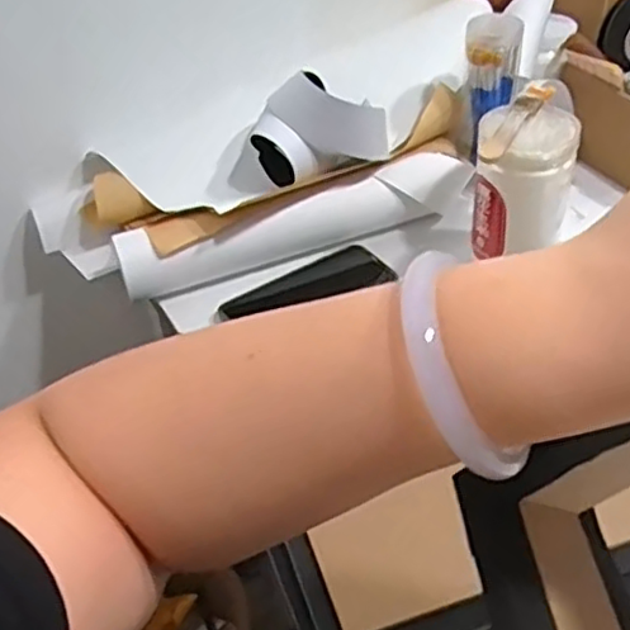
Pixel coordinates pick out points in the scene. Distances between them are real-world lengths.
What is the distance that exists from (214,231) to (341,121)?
0.526 ft

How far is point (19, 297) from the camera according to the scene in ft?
2.863

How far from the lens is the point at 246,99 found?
91.3 centimetres

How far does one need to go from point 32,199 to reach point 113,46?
0.179 metres

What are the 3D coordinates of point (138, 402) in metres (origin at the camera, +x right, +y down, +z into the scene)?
(-0.070, 0.035, 0.309)

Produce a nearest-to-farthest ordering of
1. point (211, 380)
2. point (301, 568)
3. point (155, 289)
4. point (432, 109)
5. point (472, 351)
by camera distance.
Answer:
point (472, 351) → point (211, 380) → point (301, 568) → point (155, 289) → point (432, 109)

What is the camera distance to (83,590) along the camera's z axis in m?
0.285

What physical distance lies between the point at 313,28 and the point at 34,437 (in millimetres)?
719

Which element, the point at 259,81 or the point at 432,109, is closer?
the point at 432,109

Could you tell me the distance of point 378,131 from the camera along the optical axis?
755 mm

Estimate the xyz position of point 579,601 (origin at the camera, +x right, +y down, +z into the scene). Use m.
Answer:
(0.114, 0.123, 0.333)

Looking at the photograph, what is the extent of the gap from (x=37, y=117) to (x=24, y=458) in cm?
45.8

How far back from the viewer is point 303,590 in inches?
19.51

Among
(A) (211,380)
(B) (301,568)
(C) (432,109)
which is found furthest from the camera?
(C) (432,109)

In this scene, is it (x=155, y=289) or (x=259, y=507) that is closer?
(x=259, y=507)

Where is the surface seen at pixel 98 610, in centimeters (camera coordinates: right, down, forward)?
(-8.1, 11.1, 29.1)

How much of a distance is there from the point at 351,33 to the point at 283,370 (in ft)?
2.466

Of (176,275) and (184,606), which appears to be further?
(184,606)

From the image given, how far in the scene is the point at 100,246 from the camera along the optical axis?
838mm

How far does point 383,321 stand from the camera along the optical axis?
27.0 cm

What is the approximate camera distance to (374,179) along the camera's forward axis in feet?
2.507

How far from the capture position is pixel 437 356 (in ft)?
0.835

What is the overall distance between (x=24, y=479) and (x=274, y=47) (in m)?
0.709
